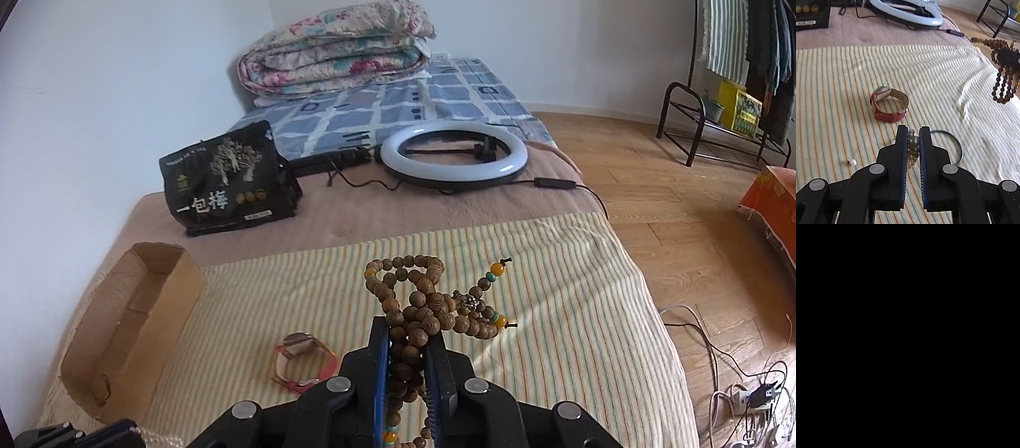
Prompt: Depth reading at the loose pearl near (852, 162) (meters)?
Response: 0.228

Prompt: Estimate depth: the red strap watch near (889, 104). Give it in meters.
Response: 0.311

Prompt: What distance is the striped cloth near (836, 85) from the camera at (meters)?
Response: 0.296

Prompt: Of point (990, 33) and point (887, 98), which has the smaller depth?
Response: point (887, 98)

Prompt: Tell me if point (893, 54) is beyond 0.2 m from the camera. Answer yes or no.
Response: yes

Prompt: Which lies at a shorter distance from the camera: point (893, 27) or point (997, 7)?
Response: point (893, 27)

